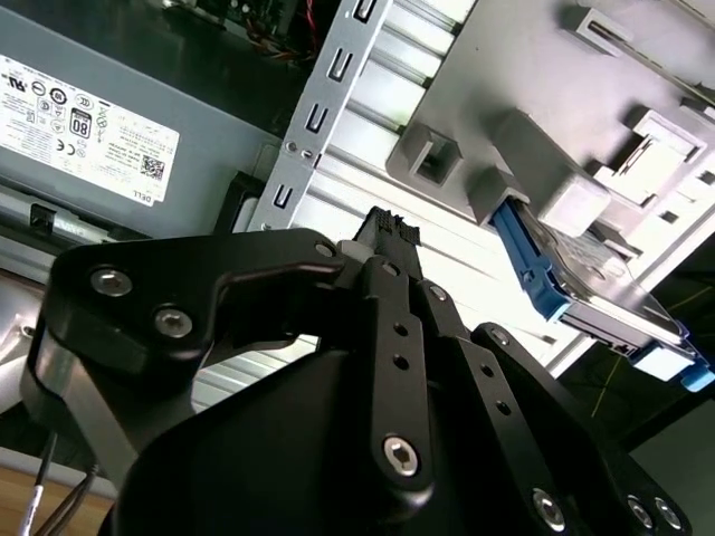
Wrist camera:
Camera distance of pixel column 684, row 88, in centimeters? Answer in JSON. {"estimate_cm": 30.9}
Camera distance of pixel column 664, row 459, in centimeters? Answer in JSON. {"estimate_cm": 167.4}
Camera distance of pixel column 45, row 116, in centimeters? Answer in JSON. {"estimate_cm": 19.4}
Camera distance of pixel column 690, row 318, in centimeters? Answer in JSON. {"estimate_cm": 143.2}
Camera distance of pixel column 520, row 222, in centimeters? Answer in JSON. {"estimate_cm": 30.7}
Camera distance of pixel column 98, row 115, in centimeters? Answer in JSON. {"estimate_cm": 19.3}
